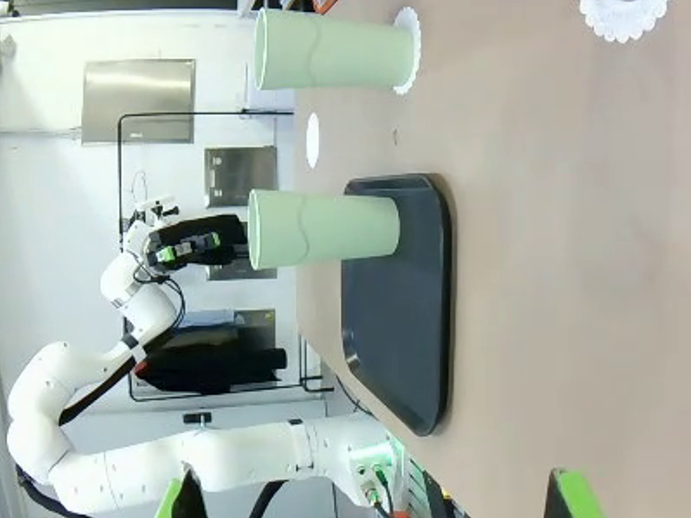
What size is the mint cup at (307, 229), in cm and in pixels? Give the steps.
True size ≈ 16.3 cm
Opposite edges: (248, 229), (399, 229)
Size in the image = 399 − 248 = 151 px
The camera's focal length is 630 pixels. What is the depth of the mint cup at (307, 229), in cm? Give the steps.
Distance from the camera = focal length × true size ÷ size in the image = 630 × 16.3 ÷ 151 = 68.0 cm
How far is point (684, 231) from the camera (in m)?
0.295
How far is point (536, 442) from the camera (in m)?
0.448
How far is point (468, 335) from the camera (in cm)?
54.5
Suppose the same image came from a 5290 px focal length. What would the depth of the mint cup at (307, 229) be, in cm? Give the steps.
Distance from the camera = focal length × true size ÷ size in the image = 5290 × 16.3 ÷ 151 = 571.0 cm
